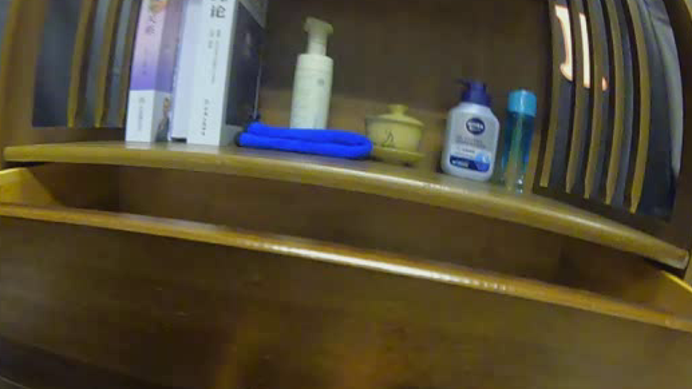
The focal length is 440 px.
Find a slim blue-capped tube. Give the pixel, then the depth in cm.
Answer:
(518, 137), 50.9 cm

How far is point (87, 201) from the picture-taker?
37.4 cm

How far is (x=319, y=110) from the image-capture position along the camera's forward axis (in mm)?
503

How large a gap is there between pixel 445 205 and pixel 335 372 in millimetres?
162

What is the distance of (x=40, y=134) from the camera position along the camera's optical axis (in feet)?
1.07

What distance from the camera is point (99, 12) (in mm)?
411

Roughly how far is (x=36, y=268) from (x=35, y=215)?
0.02 metres

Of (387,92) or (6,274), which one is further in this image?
(387,92)

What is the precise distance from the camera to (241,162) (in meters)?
0.27

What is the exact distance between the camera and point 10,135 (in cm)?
28.8

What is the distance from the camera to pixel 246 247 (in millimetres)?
121

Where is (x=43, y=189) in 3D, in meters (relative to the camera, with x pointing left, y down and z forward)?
(0.249, -0.021, 0.310)

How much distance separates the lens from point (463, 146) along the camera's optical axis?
20.02 inches

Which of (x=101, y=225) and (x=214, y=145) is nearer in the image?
(x=101, y=225)

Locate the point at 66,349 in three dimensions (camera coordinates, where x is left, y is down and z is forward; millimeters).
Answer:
(100, 60, 124)

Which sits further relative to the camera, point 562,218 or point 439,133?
point 439,133

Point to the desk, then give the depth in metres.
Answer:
(103, 154), 0.272 metres

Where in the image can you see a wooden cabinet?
[50,10]

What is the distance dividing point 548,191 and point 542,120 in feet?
0.41

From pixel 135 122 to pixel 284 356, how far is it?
37.0 centimetres
